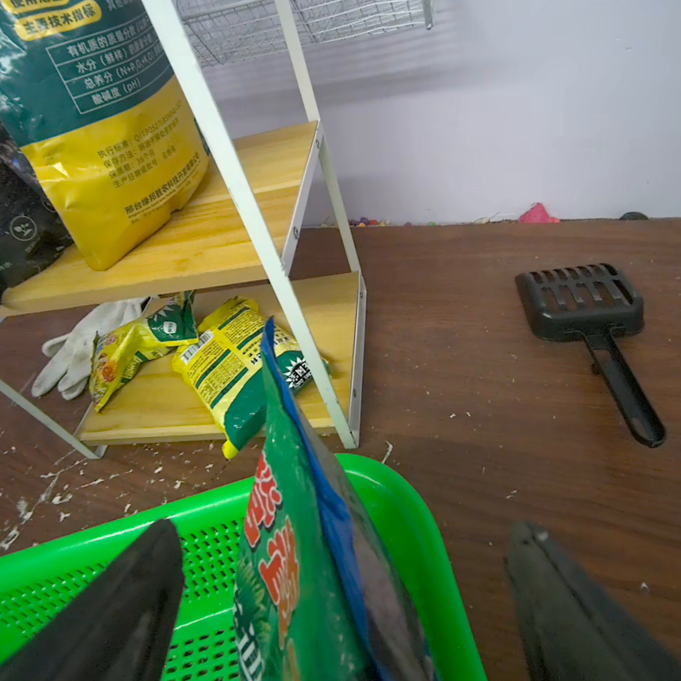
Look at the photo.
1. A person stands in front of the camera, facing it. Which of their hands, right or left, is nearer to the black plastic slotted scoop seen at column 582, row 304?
left
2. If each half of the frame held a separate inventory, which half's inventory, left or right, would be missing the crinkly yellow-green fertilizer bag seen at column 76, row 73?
right
